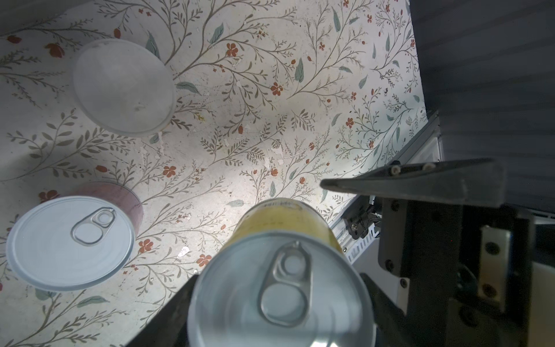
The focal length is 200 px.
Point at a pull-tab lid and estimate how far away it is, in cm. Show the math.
Position in the image: (70, 241)
Endpoints: (66, 197), (74, 289)
Apparent span = sqrt((74 - 66)**2 + (289 - 197)**2) = 92 px
Real span ~ 7.3 cm
Distance = focal length * real span / apparent span = 200 * 7.3 / 92 = 15.9 cm
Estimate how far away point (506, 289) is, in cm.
9.4
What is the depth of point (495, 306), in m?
0.096
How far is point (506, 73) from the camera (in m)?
0.402
